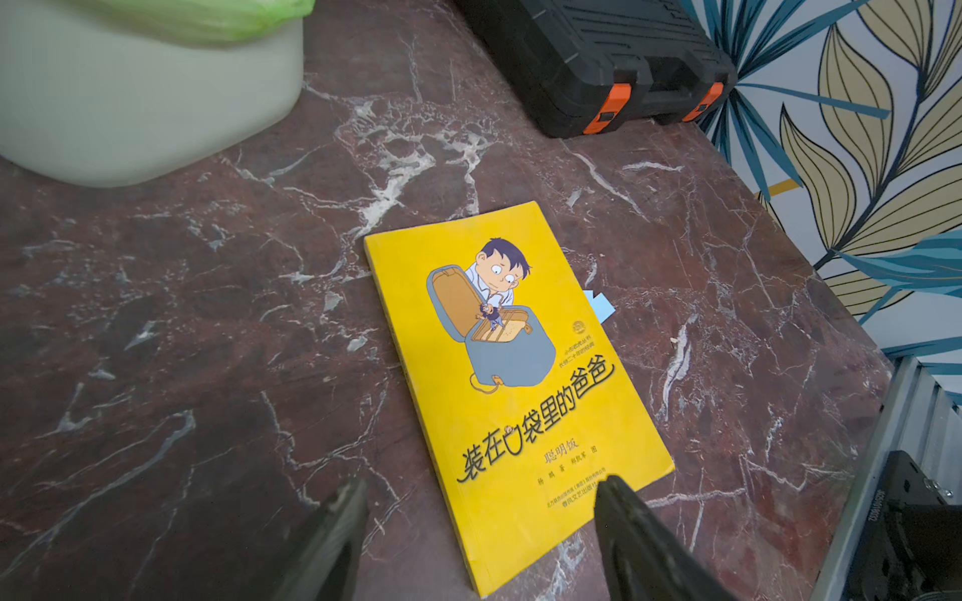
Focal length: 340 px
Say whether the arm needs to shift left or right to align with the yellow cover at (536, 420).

For the yellow cover at (536, 420), it's right.

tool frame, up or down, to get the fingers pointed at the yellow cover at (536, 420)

Move the gripper down.

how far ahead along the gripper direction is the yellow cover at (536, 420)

4.0 in more.

